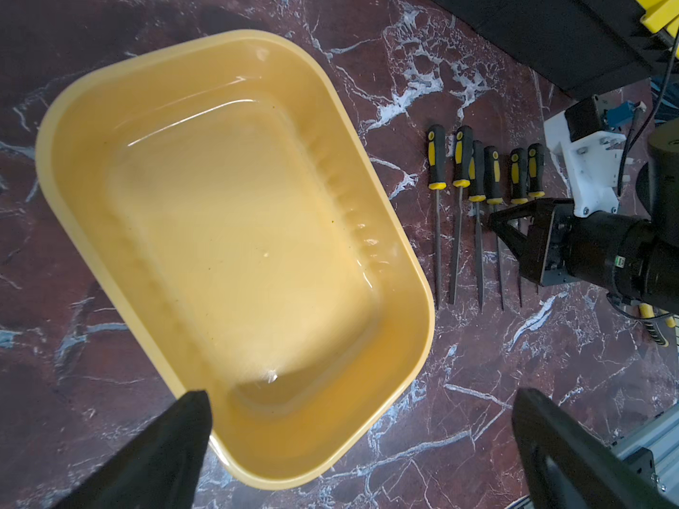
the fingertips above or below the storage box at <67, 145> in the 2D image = below
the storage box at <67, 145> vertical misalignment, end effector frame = 1.8 inches up
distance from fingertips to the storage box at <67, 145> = 7.4 inches
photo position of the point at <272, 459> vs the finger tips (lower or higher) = lower
